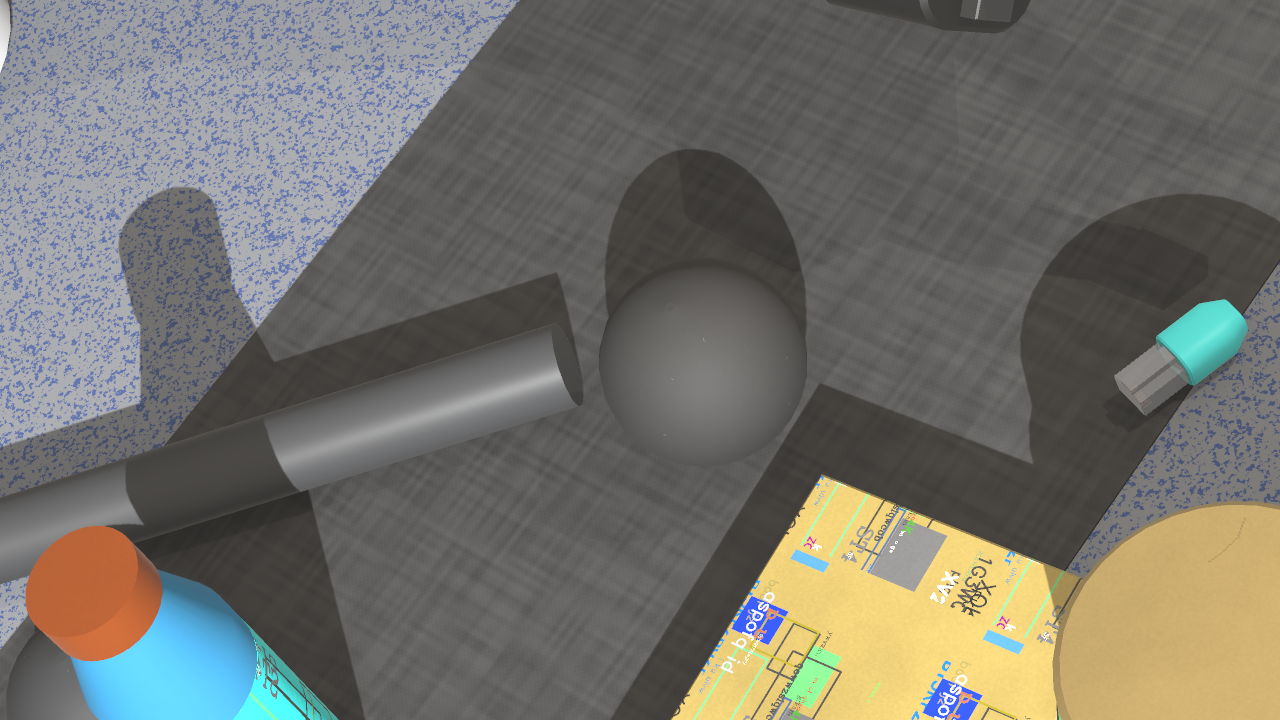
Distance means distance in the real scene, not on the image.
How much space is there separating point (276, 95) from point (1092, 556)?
1.075 feet

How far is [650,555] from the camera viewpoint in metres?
0.858

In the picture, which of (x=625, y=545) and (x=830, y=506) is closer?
(x=830, y=506)

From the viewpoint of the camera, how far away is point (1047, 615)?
76.6cm

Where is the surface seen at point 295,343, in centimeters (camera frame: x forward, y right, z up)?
(94.0, -10.4, 0.5)

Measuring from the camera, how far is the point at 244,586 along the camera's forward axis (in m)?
0.899

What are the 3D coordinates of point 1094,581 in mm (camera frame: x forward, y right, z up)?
(683, 99, -48)

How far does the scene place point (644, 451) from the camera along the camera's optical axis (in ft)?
2.877

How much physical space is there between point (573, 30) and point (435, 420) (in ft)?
0.500

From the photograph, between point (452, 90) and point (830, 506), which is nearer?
point (830, 506)

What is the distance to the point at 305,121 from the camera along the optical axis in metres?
0.988

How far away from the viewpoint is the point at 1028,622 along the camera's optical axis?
0.767 meters

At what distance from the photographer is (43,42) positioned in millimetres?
1047

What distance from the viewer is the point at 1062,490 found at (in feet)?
2.708

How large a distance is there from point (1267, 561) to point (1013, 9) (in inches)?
8.48

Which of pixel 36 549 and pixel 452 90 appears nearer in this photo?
pixel 36 549

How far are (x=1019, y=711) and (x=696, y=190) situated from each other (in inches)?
8.88
